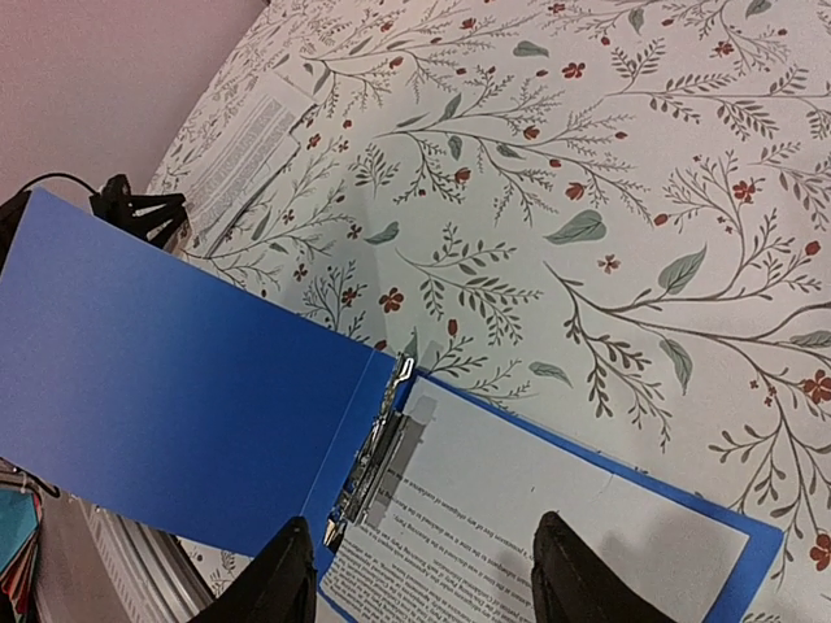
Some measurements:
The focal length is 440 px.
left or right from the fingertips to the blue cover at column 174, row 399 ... left
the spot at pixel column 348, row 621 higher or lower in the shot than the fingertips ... lower
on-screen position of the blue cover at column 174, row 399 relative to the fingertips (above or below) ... above
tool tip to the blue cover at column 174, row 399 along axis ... 11.5 centimeters
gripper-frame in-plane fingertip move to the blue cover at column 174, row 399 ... 13.6 centimeters left and 5.0 centimeters down
